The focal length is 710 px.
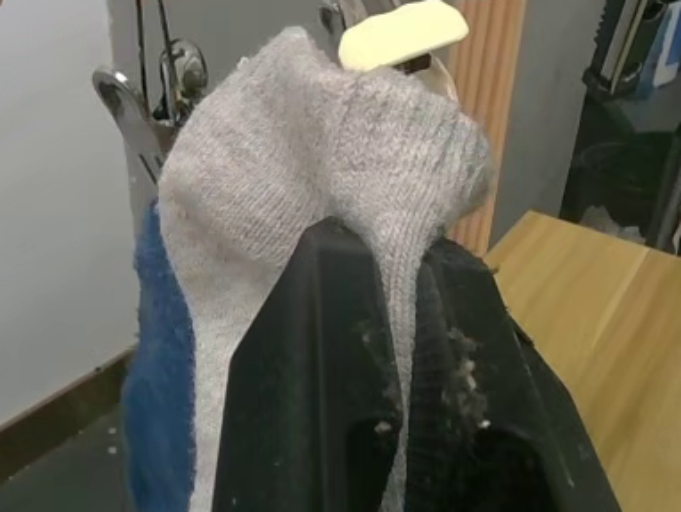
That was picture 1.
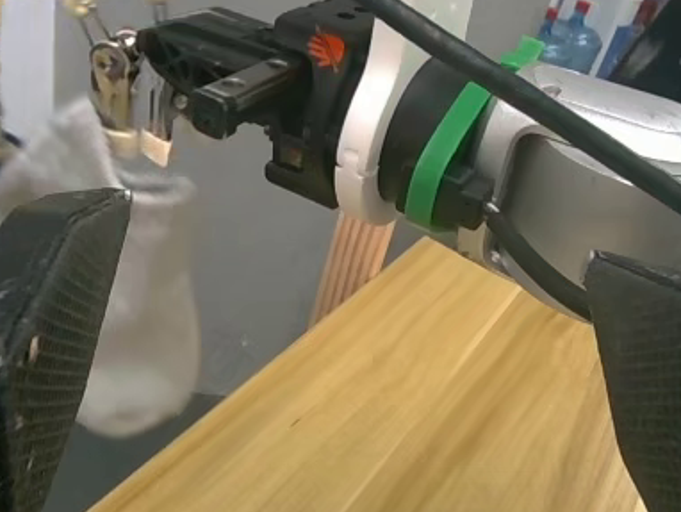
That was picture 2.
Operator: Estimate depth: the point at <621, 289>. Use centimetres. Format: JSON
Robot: {"result_cm": 10}
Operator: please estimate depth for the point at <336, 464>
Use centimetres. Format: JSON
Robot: {"result_cm": 41}
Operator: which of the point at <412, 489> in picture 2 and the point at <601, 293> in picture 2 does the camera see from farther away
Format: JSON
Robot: {"result": "point at <412, 489> in picture 2"}
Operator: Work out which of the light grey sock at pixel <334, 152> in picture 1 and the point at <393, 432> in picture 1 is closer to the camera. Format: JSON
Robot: {"result": "point at <393, 432> in picture 1"}
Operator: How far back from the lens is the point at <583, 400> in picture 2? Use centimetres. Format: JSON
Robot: {"result_cm": 50}
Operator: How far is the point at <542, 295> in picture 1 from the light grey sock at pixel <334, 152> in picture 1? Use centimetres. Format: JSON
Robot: {"result_cm": 39}
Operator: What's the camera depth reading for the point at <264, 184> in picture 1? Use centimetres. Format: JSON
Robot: {"result_cm": 11}
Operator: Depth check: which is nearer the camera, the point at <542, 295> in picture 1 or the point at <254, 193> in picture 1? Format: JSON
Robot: {"result": "point at <254, 193> in picture 1"}
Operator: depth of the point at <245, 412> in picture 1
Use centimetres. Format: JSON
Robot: {"result_cm": 7}
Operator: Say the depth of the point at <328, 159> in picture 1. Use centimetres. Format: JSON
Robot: {"result_cm": 10}
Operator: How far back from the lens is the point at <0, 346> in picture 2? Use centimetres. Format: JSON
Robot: {"result_cm": 6}
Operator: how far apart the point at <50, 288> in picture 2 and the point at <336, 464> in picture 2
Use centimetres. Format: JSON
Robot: {"result_cm": 36}
